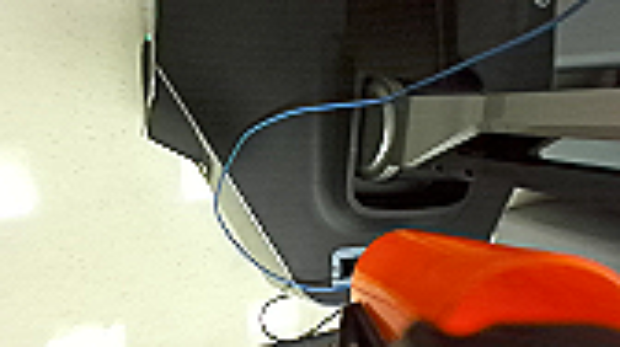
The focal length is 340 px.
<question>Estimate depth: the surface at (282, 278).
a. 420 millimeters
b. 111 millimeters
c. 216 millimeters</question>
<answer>a</answer>
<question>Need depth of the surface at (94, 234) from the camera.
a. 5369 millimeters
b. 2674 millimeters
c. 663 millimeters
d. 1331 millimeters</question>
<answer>c</answer>
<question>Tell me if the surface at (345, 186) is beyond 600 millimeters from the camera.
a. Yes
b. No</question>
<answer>b</answer>
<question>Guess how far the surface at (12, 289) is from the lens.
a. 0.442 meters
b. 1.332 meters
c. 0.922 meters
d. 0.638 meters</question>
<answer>d</answer>
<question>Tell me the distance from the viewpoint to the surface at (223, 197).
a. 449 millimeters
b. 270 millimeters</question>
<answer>a</answer>
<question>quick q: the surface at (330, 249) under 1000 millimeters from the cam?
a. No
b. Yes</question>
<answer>b</answer>
